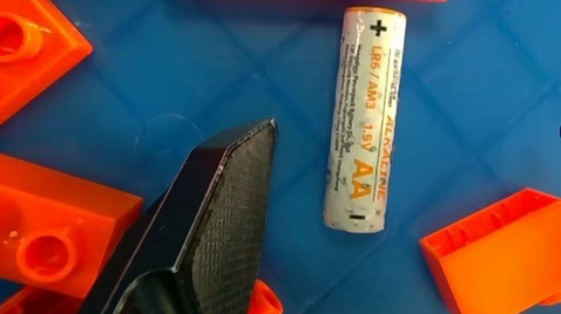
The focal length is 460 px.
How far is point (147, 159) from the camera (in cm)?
10.5
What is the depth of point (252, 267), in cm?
8.2
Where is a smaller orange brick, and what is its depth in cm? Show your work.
Location: (505, 260)
Opposite edges: (483, 209), (531, 306)
Size in the image = sqrt((531 - 483)**2 + (306 - 209)**2) = 108 px
True size ~ 2.5 cm
Distance from the camera = focal length * true size / size in the image = 460 * 2.5 / 108 = 10.6 cm
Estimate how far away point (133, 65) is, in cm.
10.2
